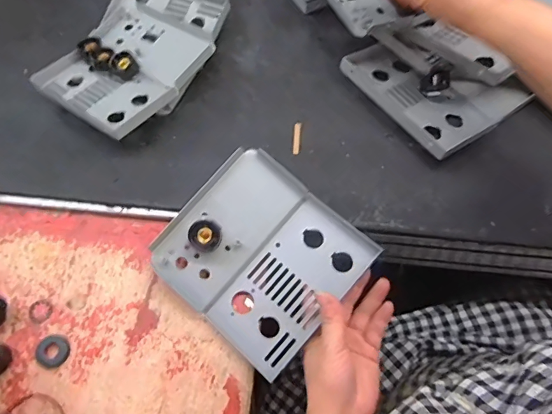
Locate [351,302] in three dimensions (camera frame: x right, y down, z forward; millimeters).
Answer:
(73, 92, 425)

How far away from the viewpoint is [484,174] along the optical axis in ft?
1.481

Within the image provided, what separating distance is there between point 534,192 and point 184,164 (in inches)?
14.23

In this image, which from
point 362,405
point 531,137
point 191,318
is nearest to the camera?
point 362,405

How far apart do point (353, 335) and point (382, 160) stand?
0.182m

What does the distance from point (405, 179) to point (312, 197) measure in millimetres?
104

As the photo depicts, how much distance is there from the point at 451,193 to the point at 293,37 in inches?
10.61

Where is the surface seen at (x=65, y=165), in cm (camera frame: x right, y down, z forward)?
(-23.8, -4.7, 48.2)

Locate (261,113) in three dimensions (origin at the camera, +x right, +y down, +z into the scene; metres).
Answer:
(-0.017, -0.107, 0.497)

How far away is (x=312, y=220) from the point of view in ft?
1.433

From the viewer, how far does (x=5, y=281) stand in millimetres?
439

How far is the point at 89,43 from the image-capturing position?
1.739ft

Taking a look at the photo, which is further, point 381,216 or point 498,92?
point 498,92

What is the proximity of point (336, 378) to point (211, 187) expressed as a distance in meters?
0.211

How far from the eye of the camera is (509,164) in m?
0.457

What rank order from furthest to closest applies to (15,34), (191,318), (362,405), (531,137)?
(15,34) > (531,137) > (191,318) > (362,405)

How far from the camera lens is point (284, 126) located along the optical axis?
1.604 feet

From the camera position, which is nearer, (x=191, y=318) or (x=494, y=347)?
(x=191, y=318)

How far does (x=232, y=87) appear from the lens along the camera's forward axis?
51.8 centimetres

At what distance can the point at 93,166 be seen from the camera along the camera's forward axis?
48.2cm

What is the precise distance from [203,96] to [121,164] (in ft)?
0.407

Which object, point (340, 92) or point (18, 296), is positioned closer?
point (18, 296)

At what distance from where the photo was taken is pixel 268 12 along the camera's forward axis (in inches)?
22.17
